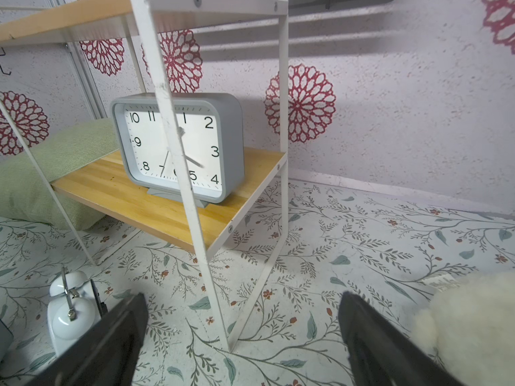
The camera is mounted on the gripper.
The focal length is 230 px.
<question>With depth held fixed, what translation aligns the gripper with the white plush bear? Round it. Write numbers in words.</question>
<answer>Twenty-two centimetres to the right; ten centimetres down.</answer>
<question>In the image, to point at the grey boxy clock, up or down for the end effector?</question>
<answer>Up.</answer>
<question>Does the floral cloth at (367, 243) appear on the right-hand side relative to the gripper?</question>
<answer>Yes.</answer>
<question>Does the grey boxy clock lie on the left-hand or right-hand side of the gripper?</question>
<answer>Left.</answer>
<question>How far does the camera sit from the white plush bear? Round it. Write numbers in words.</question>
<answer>Nineteen centimetres.</answer>
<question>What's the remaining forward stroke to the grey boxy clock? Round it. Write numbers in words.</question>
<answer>Fifteen centimetres.</answer>
